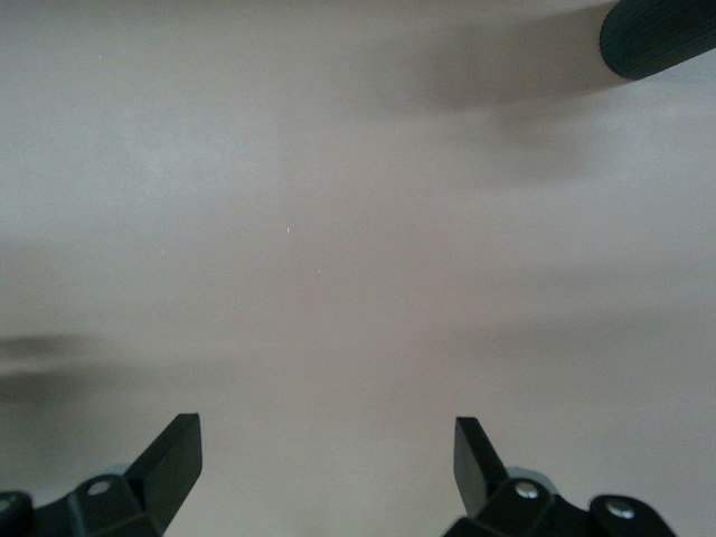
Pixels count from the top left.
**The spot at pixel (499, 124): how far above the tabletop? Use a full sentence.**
Relative to the tabletop, the height of the spot at pixel (499, 124) is 0.0 cm.

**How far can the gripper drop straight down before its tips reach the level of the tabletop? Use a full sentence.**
The fingertips are 41.8 cm off the tabletop.

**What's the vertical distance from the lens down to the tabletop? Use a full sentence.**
The camera is 56.8 cm above the tabletop.

